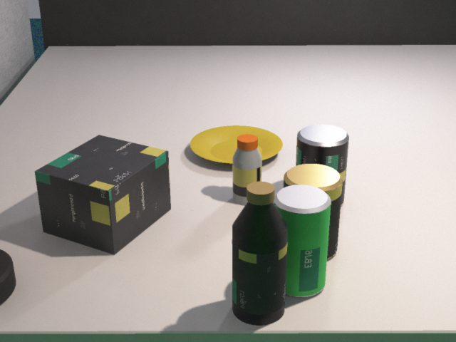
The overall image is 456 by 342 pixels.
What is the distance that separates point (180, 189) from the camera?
107.8cm

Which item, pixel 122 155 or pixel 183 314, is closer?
pixel 183 314

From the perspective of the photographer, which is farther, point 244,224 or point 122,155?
point 122,155

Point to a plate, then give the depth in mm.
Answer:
(225, 142), 1227 mm

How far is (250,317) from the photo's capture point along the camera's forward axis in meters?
0.782

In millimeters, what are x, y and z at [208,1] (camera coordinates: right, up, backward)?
(-49, 421, -1733)

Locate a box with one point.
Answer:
[104, 192]

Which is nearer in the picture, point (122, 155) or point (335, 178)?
point (335, 178)

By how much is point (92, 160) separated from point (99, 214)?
9.1cm

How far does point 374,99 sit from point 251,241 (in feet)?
2.551

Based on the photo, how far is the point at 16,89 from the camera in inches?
58.80

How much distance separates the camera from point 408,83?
1520 millimetres

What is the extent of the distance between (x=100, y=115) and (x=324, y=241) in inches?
26.92

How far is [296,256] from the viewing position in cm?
80.1

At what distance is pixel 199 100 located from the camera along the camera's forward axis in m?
1.427

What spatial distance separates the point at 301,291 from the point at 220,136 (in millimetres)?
475

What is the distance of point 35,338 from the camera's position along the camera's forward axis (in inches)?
30.70

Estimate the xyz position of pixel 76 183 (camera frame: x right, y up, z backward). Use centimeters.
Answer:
(-19.5, -1.6, -89.5)

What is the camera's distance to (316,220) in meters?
0.782
